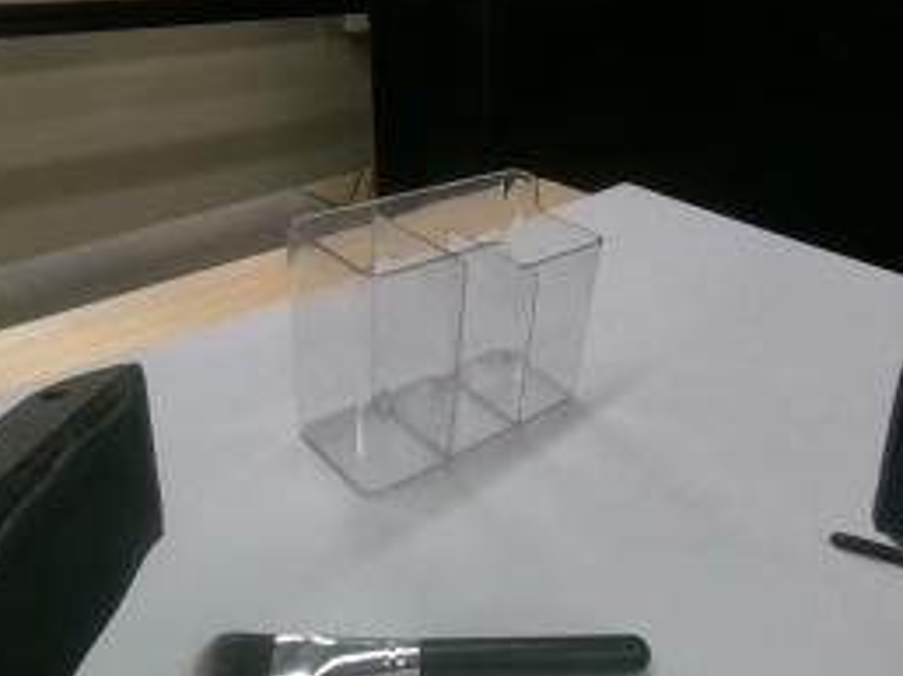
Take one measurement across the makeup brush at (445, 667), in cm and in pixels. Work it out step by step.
Real size ≈ 14.1 cm
Endpoints: (197, 667), (645, 667)
Size in the image = 645 - 197 = 448 px
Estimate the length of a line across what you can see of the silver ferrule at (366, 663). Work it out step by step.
Real size ≈ 4.5 cm
Endpoints: (274, 663), (418, 663)
Size in the image = 418 - 274 = 144 px
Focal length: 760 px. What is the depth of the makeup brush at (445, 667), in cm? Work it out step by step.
Distance from the camera = focal length · real size / size in the image = 760 · 14.1 / 448 = 23.9 cm
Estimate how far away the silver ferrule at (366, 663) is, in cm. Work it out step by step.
Distance from the camera = focal length · real size / size in the image = 760 · 4.5 / 144 = 23.8 cm
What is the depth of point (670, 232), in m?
0.57
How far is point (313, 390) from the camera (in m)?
0.31
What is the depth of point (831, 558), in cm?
29.3
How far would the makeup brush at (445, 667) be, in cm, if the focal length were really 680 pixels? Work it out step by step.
Distance from the camera = focal length · real size / size in the image = 680 · 14.1 / 448 = 21.4 cm
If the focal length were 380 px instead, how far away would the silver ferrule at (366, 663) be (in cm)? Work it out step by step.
Distance from the camera = focal length · real size / size in the image = 380 · 4.5 / 144 = 11.9 cm
